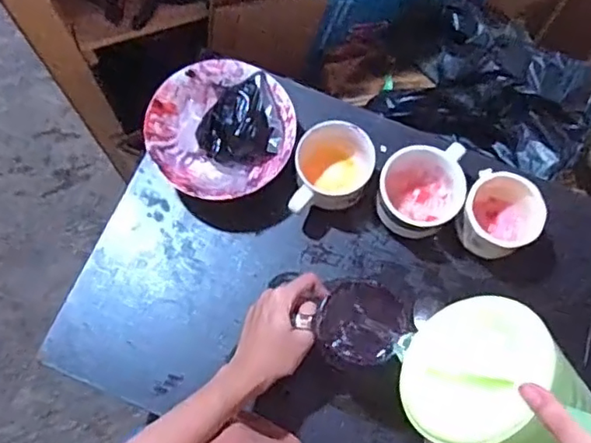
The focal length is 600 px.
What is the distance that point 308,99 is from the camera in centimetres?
69.0

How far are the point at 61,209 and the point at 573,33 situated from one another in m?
1.11

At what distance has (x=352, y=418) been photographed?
0.59 m

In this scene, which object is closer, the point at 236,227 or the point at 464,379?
the point at 464,379

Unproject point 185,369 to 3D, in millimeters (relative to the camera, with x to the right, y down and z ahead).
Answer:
(-112, 151, 612)

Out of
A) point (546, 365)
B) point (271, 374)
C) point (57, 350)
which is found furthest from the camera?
point (57, 350)

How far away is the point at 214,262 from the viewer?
0.64 m

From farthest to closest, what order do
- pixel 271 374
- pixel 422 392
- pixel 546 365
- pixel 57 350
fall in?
pixel 57 350 > pixel 271 374 > pixel 422 392 > pixel 546 365

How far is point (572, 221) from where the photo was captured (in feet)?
2.14

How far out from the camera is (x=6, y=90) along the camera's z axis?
1485 millimetres

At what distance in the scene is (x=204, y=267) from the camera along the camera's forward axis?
2.109ft

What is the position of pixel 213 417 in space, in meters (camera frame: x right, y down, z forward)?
(-0.065, 0.156, 0.474)

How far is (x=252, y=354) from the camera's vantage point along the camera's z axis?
52.4 centimetres

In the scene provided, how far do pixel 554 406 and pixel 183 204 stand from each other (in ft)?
1.44

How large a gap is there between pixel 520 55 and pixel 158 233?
0.46m

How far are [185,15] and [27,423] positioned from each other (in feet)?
3.09

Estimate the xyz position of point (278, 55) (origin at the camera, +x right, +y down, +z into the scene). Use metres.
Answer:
(-0.022, -0.216, 0.776)

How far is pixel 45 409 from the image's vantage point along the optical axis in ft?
4.21

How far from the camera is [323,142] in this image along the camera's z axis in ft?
2.22

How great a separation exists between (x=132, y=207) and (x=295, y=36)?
0.30 meters

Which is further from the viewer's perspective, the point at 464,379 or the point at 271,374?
the point at 271,374

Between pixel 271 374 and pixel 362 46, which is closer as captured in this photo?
pixel 271 374

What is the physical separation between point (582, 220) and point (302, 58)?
0.40 meters
